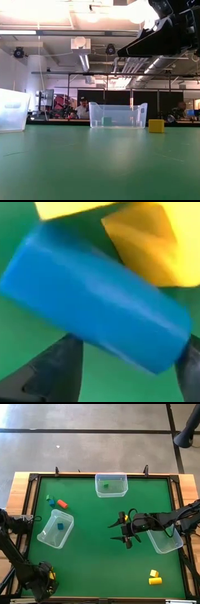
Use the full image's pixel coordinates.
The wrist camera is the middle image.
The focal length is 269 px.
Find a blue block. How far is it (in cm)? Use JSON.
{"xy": [97, 309], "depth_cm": 8.1}
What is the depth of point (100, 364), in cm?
13.3
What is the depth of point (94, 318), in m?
0.082
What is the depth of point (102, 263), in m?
0.082
